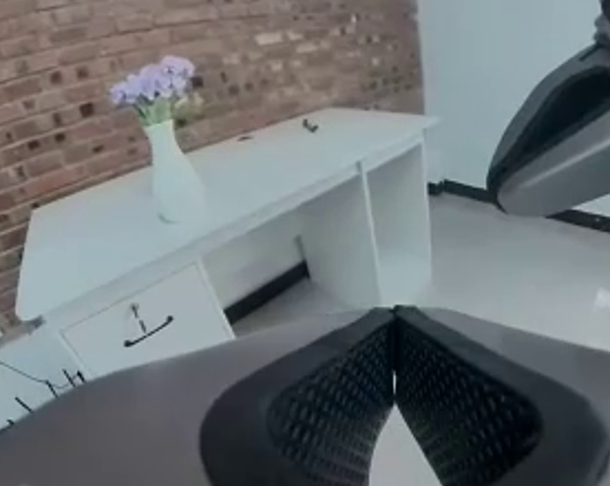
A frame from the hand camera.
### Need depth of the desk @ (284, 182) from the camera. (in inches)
32.8 in.

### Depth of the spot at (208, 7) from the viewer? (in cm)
103.5 cm.

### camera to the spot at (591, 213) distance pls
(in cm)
136.1 cm.

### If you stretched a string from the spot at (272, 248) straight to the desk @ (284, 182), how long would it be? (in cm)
69.5 cm.

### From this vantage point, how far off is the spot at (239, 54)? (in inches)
46.2 in.

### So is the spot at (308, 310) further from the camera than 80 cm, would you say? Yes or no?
Yes.

